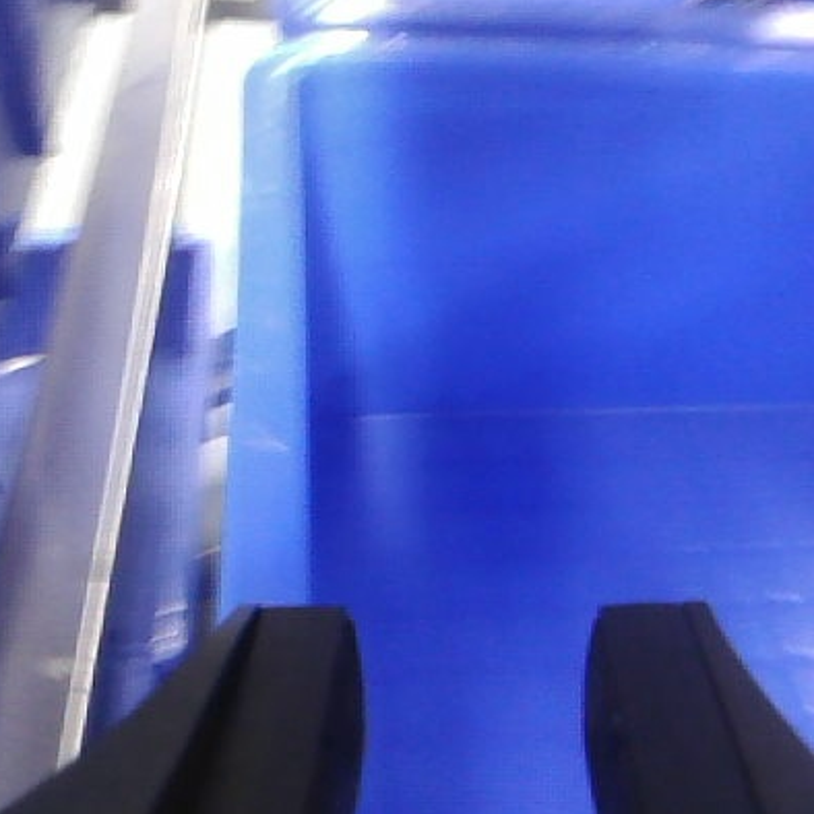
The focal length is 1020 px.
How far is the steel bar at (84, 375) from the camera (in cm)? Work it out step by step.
True size ≈ 4.1 cm
Edge pixels: (47, 367), (146, 388)
Apparent size = √((146 − 47)² + (388 − 367)²) = 101 px
Depth = focal length × true size / apparent size = 1020 × 4.1 / 101 = 41.4 cm
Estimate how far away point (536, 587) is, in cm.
39.2
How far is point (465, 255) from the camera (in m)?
0.379
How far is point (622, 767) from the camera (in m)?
0.090
